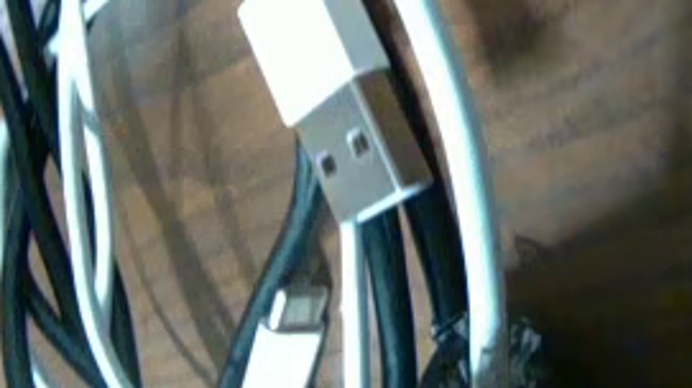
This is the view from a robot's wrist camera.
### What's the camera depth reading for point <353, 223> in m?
0.105 m

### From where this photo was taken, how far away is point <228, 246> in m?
0.165 m

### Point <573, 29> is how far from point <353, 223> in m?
0.037 m

